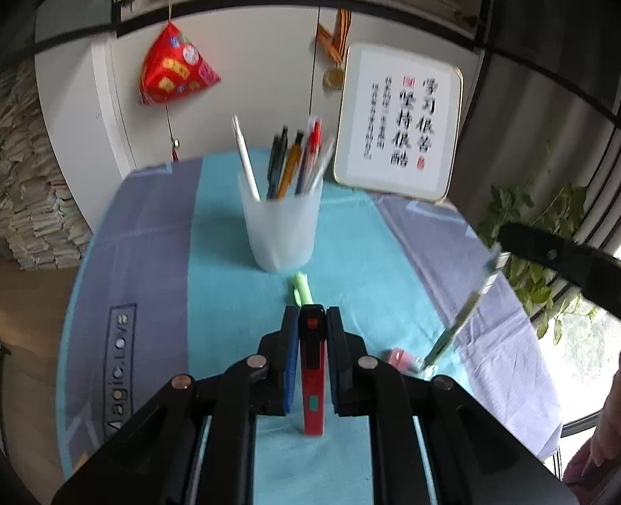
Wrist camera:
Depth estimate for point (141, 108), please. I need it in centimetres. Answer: 44 centimetres
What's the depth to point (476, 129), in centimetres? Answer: 65 centimetres
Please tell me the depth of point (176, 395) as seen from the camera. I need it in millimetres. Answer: 58 millimetres
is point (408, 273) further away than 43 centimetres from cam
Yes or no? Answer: No
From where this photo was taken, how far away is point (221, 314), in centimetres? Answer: 22 centimetres
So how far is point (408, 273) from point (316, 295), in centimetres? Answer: 11 centimetres
